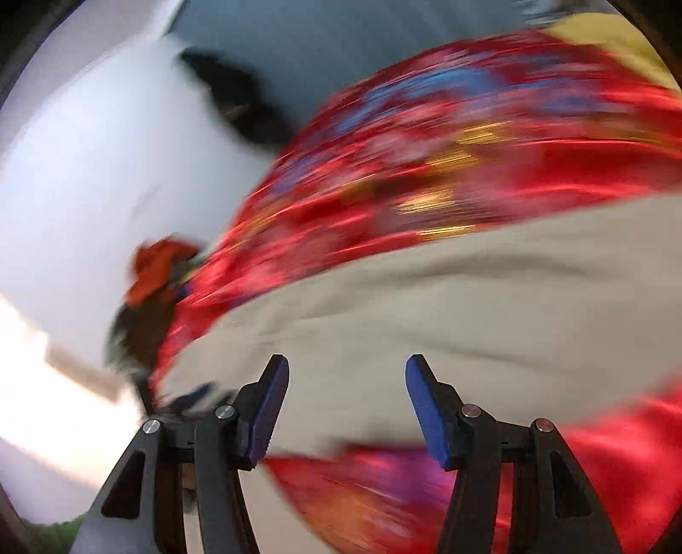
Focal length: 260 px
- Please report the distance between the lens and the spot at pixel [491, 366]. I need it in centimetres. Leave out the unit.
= 14.3
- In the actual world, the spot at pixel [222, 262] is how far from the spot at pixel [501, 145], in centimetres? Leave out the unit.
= 58.7
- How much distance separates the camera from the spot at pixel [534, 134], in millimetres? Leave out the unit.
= 201
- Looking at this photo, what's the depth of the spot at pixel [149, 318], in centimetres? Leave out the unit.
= 131.4
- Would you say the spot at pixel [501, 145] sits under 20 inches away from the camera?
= yes
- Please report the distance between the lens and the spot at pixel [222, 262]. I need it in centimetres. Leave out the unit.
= 56.9
